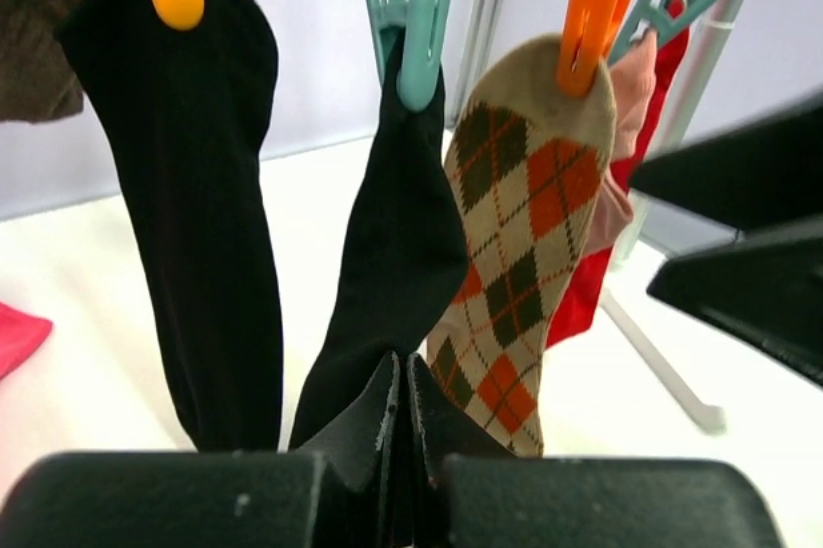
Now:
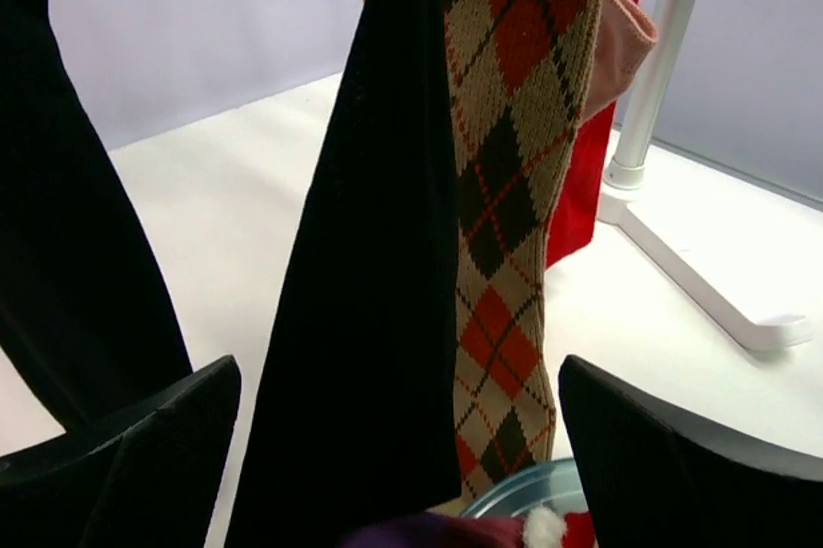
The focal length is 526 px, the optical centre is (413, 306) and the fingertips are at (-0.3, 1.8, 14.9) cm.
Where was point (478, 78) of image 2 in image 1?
[515, 225]
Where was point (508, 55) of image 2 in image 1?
[537, 218]
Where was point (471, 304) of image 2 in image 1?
[488, 364]
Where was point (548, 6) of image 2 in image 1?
[564, 198]
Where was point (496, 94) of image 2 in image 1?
[526, 238]
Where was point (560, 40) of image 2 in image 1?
[570, 217]
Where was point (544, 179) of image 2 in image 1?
[551, 292]
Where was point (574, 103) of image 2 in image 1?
[575, 251]
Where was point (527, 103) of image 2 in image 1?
[545, 247]
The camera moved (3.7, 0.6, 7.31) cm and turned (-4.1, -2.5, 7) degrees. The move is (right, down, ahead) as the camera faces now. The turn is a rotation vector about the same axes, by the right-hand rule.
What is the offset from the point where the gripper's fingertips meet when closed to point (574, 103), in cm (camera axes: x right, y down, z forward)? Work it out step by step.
Same point in image 1: (575, 251)
Lens distortion: small
Corrected for the turn = (575, 251) rotated by (4.1, 2.5, -7) degrees = (592, 190)
Parallax in y = 190 − 103 = 87 px
Pixels from centre = 190 − 306 = -116 px
Depth = (focal length × move down − pixels from centre × move ahead) / parallax = (526 × 0.6 − (-116) × 7.31) / 87 = (315.6 − (-847.96)) / 87 = 1163.56 / 87 = 13.4 cm
Right of the camera = (x − centre x) × depth / focal length = (574 − 413) × 13.4 / 526 = 4.1 cm
Down from the camera = (y − centre y) × depth / focal length = (103 − 306) × 13.4 / 526 = -5.2 cm
From the fingertips = (right, down, depth) − fingertips = (4.1, -5.2, 13.4) − (-0.3, 1.8, 14.9) = (4.4, -7.0, -1.5) cm
Would the fingertips close on that exact spot? no
